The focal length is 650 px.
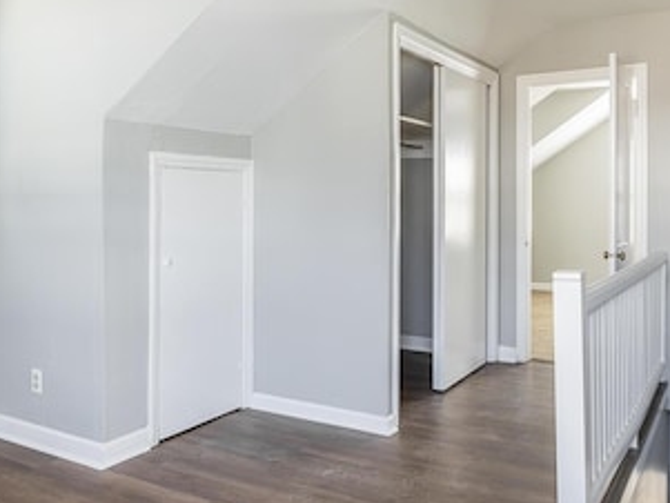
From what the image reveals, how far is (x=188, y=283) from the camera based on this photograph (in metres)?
3.42

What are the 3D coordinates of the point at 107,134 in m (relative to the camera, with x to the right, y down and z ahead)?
(-1.01, -0.53, 2.98)

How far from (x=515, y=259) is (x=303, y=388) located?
6.32ft

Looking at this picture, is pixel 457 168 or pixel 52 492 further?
pixel 457 168

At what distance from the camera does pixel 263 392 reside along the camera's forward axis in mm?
3780

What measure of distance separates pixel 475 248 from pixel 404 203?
0.86 metres

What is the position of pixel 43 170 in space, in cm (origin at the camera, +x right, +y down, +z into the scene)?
(-139, -40, 321)

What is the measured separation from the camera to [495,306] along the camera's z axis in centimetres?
472

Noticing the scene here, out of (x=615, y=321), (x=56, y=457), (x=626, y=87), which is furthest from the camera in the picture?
(x=626, y=87)

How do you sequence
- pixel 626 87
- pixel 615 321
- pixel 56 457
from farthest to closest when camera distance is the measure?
pixel 626 87, pixel 56 457, pixel 615 321

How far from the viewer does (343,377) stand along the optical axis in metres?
3.48

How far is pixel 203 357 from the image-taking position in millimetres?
3547

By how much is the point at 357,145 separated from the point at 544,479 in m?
1.80

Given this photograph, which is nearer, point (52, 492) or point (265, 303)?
point (52, 492)

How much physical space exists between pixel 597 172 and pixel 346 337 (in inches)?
230

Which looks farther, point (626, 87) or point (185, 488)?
point (626, 87)

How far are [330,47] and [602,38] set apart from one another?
6.64 feet

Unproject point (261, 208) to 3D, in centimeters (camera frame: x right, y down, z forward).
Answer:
(-40, -25, 371)

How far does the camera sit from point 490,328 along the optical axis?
4730 mm

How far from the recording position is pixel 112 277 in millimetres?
3053

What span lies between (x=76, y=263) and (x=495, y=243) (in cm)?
280

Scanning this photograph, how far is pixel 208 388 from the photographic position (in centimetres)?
359

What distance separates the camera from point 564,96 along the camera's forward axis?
7.12 metres
